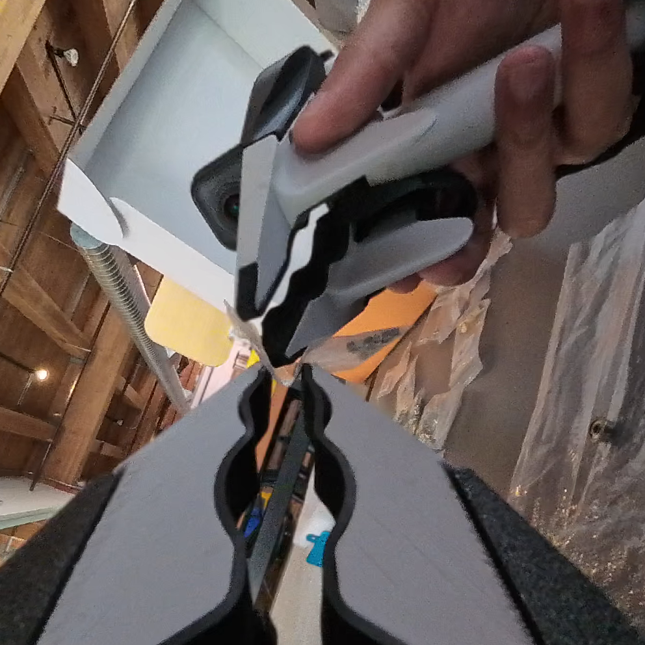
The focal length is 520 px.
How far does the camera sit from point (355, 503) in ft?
0.277

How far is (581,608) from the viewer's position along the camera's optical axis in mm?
66

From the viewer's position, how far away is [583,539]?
0.170 meters

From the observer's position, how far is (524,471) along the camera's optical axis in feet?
0.721

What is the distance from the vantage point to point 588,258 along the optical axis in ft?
0.825

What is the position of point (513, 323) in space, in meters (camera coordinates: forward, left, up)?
(0.296, -0.104, -0.005)

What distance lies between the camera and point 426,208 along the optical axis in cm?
19.9

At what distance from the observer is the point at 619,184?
0.837 ft

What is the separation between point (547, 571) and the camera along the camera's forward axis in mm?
72

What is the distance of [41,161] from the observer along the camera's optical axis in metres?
4.930
